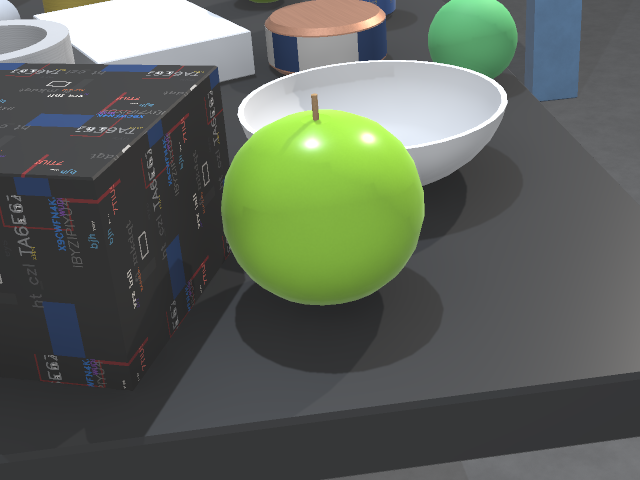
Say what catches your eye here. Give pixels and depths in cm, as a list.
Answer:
- ball [473,36]: 61.8 cm
- box [156,36]: 69.5 cm

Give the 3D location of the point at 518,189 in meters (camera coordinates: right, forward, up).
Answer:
(0.100, 0.508, 0.025)

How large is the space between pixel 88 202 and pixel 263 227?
71mm

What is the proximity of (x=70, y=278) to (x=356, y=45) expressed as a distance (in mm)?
369

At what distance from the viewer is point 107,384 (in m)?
0.38

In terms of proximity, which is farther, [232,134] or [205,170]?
[232,134]

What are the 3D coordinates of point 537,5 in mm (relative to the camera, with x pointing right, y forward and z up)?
(664, 3078, 716)

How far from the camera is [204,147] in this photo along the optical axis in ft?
1.41

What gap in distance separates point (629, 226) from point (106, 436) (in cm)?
25.6

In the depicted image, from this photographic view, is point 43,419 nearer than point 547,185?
Yes

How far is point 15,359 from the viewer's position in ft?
1.26

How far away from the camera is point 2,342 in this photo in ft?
1.25

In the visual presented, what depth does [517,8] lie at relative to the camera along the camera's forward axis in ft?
13.90

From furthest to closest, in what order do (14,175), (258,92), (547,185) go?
(258,92) → (547,185) → (14,175)

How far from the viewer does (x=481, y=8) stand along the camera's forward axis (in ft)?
2.04

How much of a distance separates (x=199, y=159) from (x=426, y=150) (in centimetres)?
10.9

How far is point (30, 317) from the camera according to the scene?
371mm

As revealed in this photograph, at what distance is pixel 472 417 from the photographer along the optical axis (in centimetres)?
36.2
